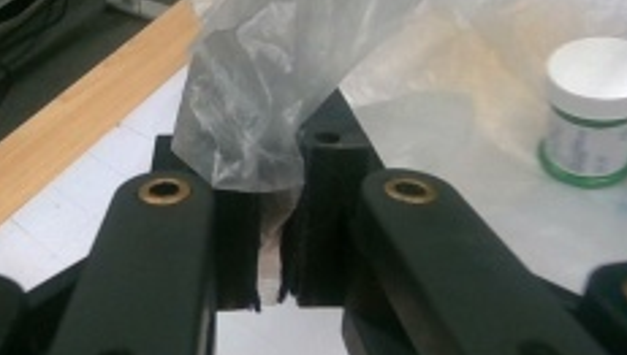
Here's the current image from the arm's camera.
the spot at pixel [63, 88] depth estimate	157.0 centimeters
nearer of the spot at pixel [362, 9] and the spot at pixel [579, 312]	the spot at pixel [579, 312]
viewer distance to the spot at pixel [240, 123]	9.5 centimeters
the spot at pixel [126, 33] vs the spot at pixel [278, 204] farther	the spot at pixel [126, 33]
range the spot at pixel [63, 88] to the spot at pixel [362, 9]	164.1 centimeters
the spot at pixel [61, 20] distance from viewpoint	182.6 centimeters
